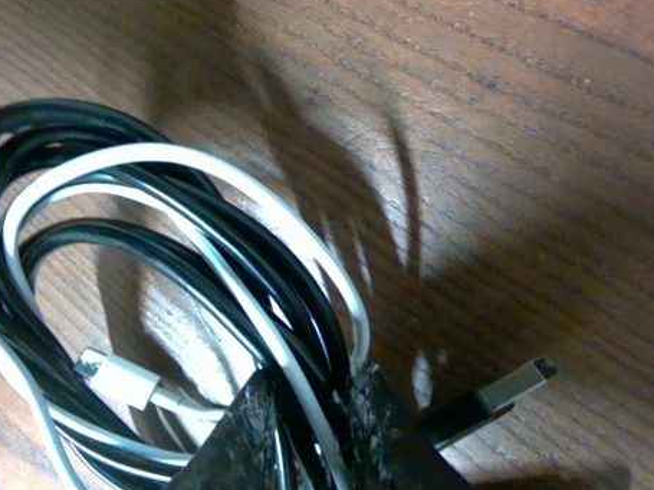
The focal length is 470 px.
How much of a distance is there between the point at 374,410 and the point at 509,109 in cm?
6.5

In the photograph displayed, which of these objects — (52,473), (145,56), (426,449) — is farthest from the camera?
(52,473)

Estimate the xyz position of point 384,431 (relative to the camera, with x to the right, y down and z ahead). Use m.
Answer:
(0.008, 0.027, 0.069)

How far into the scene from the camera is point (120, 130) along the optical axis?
9.3 cm

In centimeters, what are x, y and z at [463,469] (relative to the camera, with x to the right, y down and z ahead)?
(3.2, 5.2, 11.0)

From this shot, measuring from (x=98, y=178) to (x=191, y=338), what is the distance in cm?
5.7

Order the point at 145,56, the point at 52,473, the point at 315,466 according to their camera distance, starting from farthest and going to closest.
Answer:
the point at 52,473, the point at 145,56, the point at 315,466

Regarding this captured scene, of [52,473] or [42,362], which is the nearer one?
[42,362]

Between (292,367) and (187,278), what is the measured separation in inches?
1.18

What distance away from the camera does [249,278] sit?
0.09 m

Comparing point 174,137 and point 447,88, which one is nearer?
point 447,88

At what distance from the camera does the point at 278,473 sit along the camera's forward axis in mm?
83

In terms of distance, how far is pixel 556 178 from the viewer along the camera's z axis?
0.311ft

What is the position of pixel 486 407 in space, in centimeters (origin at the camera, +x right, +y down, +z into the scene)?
(3.3, 3.4, 9.9)

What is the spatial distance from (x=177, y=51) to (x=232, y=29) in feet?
0.06

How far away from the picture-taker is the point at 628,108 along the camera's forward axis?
0.293ft

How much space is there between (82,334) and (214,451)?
0.10 m

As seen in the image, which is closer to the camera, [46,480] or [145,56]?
[145,56]

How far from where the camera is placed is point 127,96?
5.00 inches

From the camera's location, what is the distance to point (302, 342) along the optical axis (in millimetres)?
92

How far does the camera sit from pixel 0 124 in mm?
84

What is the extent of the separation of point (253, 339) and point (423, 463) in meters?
0.04

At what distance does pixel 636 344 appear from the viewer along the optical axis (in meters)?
0.09
